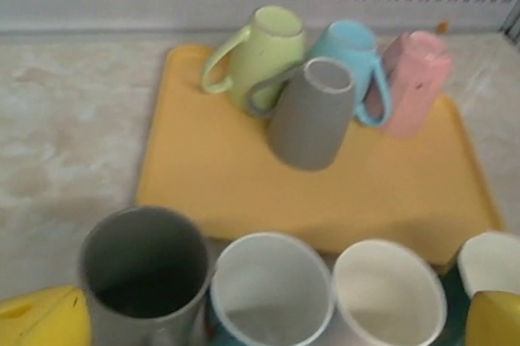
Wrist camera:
Query: How much more must the gripper move forward for its fingers to be level with the white mug @ [390, 315], in inches? Number only.
Result: 8.8
Query: In this wrist-cam shot, is the white mug @ [390, 315] on the left or the right side of the fingers?
Result: right
Query: How far up or down in the gripper frame must the TCP shift to be aligned with the white mug @ [390, 315], in inches? Number only. Use signs: + is down.
Result: +9.1
